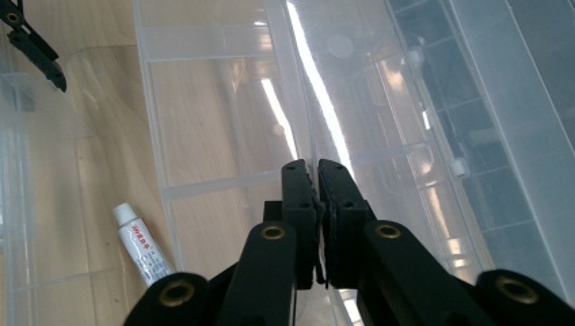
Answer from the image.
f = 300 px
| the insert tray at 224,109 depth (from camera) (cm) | 30.8 |
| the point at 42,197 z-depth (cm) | 24.5 |
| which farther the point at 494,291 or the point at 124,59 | point at 124,59 |
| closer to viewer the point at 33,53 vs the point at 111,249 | point at 33,53 |
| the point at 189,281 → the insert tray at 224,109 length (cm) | 26.4 |
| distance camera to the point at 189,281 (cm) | 6.0 |
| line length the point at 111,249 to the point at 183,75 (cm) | 17.8 |
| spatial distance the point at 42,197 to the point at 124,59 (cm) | 14.9 |
